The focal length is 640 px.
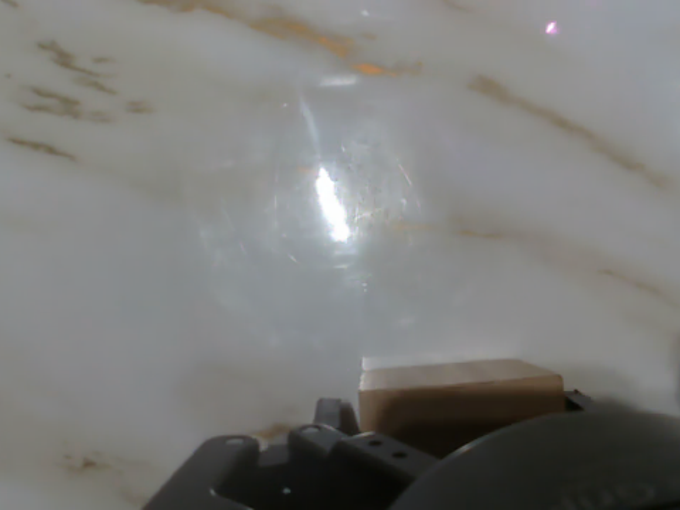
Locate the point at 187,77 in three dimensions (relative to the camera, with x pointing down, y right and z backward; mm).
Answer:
(-71, -61, -256)

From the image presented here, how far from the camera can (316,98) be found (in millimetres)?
254

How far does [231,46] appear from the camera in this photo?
257 millimetres

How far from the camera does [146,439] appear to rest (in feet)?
0.810

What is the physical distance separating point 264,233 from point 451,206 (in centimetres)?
7.4

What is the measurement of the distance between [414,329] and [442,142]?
0.074 metres

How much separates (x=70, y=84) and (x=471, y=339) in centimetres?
18.8

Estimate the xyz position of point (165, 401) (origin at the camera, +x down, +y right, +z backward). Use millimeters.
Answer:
(57, -68, -248)

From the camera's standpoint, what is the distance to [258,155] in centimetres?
25.3

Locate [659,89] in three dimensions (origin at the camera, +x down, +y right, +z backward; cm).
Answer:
(-6.3, 12.3, -24.8)

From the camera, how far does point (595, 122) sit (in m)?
0.248

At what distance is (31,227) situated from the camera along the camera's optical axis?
25.5cm

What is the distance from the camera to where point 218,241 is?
251 millimetres

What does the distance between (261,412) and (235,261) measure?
0.059m

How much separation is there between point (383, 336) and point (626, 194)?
4.24 inches

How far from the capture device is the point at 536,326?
0.801 feet

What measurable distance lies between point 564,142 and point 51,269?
206 mm

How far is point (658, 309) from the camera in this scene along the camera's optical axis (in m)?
0.243
